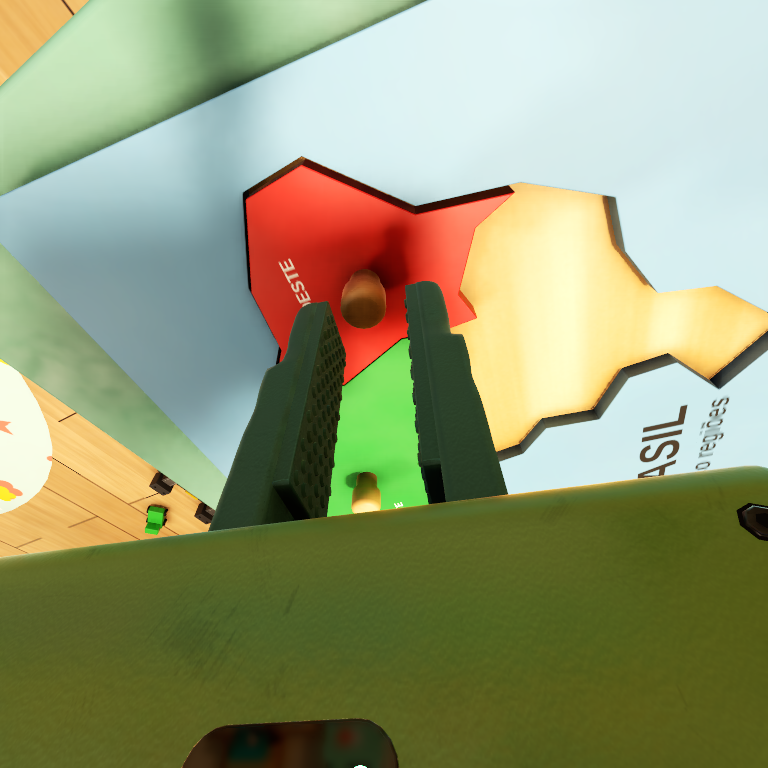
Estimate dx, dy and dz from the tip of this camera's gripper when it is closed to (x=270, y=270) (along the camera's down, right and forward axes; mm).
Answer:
(-13, -39, 7)

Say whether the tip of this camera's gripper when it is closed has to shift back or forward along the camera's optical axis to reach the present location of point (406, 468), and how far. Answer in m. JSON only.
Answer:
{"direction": "forward", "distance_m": 0.084}

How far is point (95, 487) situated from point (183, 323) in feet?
5.91

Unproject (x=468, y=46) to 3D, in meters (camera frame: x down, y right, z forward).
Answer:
(-0.094, 0.024, 0.111)

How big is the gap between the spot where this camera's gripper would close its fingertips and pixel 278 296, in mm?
41

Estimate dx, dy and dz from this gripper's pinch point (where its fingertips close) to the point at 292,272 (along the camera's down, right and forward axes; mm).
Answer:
(-12, -31, 8)

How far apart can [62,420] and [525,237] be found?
5.371ft

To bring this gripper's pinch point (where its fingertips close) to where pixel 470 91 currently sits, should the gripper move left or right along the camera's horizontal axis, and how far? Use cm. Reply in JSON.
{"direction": "right", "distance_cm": 2.9}

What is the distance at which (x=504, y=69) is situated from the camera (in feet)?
0.37

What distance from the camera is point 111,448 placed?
141.9 centimetres

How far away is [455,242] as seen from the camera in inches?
5.67

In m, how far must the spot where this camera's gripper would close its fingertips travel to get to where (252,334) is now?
0.06

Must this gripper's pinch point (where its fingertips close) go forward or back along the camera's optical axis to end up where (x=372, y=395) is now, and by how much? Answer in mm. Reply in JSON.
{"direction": "forward", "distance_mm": 48}

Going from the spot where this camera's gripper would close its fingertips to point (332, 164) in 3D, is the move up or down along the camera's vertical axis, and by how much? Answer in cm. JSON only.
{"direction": "up", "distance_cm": 4.1}

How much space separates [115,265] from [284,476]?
129mm

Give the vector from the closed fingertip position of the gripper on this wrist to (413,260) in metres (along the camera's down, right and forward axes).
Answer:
(-0.016, 0.014, 0.005)

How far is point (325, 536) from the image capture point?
49 mm

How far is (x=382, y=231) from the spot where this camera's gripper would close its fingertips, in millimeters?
24

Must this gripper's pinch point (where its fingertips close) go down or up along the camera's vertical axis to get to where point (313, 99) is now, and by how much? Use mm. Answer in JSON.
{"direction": "up", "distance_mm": 55}

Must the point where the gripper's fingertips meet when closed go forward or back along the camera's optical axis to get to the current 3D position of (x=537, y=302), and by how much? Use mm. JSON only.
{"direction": "forward", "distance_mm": 28}
